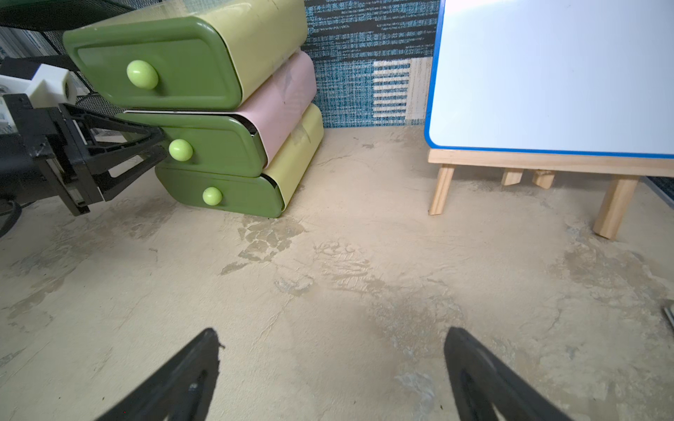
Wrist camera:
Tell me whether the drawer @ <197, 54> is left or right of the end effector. Hmm, left.
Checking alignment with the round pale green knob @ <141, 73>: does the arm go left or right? For the round pale green knob @ <141, 73>, it's left.
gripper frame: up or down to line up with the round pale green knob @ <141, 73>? To aim directly at the round pale green knob @ <141, 73>, the end effector must shift, in its own frame, up.
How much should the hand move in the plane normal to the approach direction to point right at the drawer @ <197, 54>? The alignment correction needed for the drawer @ <197, 54> in gripper coordinates is 5.0 inches left and 4.3 inches up.
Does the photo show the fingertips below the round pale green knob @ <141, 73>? Yes.
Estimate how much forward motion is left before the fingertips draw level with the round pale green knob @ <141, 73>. The round pale green knob @ <141, 73>: 7.8 inches.
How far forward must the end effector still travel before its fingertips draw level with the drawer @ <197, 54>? About 7.5 inches along the axis.
